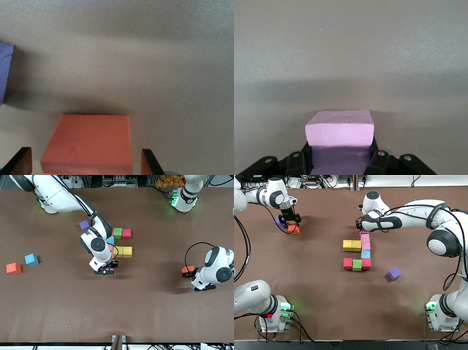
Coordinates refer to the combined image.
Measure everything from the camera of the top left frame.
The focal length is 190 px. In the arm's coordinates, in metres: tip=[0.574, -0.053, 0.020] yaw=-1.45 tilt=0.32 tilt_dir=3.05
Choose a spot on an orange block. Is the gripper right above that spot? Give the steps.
Orange block: pixel (86, 149)
Where the gripper would land: (86, 159)
Gap right in the image: about 0.003 m
Gap up in the image: about 0.027 m
Image right, in the arm's axes = (cos(yaw), sin(yaw)) = (cos(-1.45), sin(-1.45)) = (0.121, -0.993)
Image up, in the arm's axes = (-sin(yaw), cos(yaw)) = (0.993, 0.121)
Move = gap right * image right + gap up * image up = 0.003 * (0.121, -0.993) + 0.027 * (0.993, 0.121) = (0.027, 0.000) m
New position = tip + move = (0.574, -0.053) + (0.027, 0.000) = (0.601, -0.053) m
Distance to move = sqrt(0.027^2 + 0.000^2) = 0.027 m
Lined up (within 0.02 m)? 0.027 >= 0.02, so no
